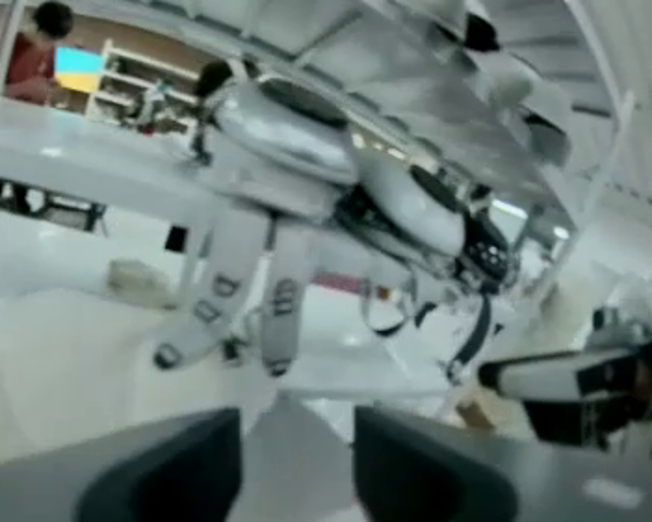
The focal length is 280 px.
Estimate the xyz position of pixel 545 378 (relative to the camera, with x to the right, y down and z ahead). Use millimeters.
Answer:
(149, 76, 156)

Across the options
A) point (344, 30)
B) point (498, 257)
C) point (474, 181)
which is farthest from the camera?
point (474, 181)

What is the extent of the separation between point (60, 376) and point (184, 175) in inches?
14.95

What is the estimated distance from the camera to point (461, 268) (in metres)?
0.832

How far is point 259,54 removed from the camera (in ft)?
2.571

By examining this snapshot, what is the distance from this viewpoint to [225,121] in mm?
419

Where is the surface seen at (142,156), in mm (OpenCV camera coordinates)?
(-348, -205, 453)

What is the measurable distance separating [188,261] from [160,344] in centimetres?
12.8

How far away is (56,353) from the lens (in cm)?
26.9

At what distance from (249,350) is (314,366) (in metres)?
0.384

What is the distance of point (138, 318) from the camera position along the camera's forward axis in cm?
35.7

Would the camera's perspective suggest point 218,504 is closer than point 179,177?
Yes

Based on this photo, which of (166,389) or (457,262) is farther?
(457,262)

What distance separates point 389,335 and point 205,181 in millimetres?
460

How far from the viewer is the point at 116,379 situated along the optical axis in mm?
319

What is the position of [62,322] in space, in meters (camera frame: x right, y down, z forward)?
(-0.361, 0.083, 0.283)

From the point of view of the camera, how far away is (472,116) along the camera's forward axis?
59.7 centimetres

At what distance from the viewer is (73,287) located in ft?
1.815

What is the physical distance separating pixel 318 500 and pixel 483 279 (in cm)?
73.0

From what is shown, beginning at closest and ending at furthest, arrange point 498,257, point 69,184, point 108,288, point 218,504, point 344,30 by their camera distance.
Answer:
point 218,504
point 69,184
point 344,30
point 108,288
point 498,257

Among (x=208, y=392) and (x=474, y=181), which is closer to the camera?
(x=208, y=392)

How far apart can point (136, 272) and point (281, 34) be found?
78.1cm

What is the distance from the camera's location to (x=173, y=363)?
0.348 meters
